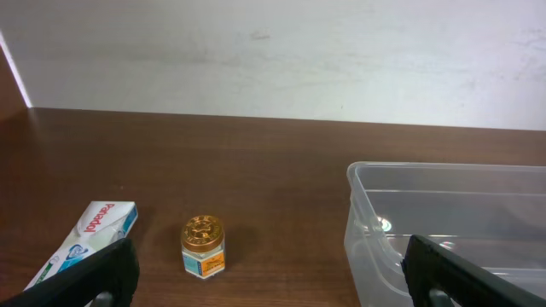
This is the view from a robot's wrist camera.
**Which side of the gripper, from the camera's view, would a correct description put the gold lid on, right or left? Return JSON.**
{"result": "left"}

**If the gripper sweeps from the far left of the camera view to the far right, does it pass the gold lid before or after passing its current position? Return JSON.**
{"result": "before"}

